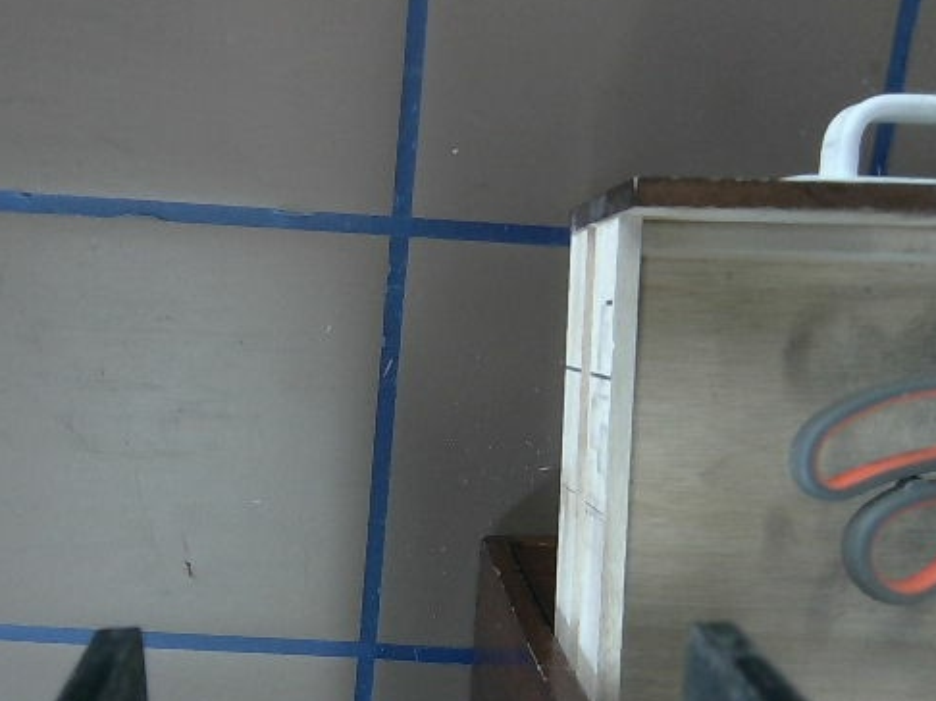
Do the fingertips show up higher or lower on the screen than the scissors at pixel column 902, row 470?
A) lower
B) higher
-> A
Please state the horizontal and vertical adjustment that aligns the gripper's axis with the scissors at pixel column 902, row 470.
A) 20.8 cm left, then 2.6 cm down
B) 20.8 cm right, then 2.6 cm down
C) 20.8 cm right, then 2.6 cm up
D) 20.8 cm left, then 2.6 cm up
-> B
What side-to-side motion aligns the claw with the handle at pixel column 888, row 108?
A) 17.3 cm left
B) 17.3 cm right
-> B
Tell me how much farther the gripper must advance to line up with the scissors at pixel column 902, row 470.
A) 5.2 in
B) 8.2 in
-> B
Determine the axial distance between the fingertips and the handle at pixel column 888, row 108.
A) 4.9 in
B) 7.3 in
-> B
